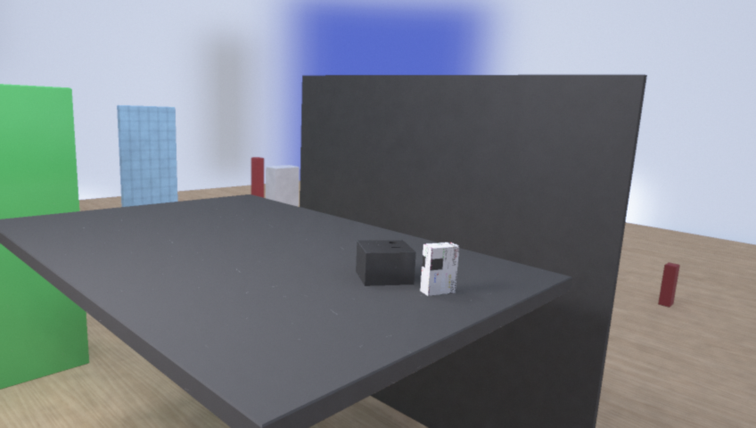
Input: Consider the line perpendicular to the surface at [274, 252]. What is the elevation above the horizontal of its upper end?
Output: 90°
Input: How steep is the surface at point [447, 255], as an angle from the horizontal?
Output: 90°
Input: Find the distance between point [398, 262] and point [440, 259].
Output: 80 mm
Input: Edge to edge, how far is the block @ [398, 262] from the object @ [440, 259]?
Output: 33 mm
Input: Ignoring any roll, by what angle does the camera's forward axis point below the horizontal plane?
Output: 11°
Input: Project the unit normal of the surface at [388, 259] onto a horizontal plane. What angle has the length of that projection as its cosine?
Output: 0°
